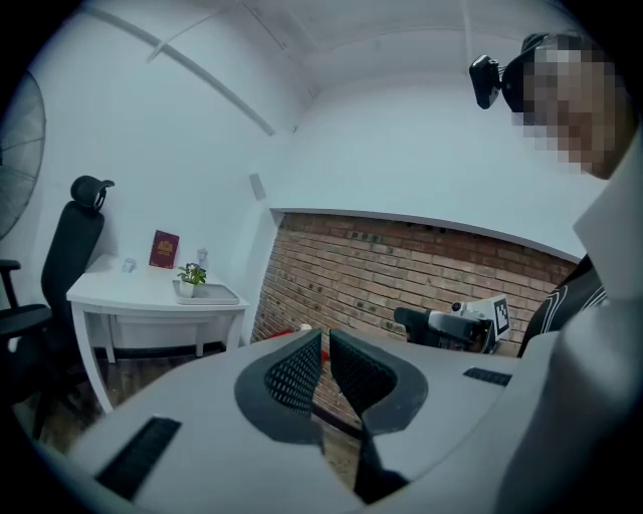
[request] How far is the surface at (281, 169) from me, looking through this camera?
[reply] approximately 126.3 centimeters
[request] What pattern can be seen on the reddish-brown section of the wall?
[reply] It has rows of bricks separated by pale mortar lines.
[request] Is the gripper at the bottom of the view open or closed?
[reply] The gripper is open, with a gap between its two fingers.
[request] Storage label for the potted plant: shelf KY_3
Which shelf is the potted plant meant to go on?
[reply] Shelf KY_3
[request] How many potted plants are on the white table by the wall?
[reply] One potted plant
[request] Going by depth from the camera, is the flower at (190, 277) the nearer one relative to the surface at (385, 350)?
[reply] no
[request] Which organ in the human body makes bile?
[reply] The liver
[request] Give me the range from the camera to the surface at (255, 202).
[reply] approximately 123.0 centimeters
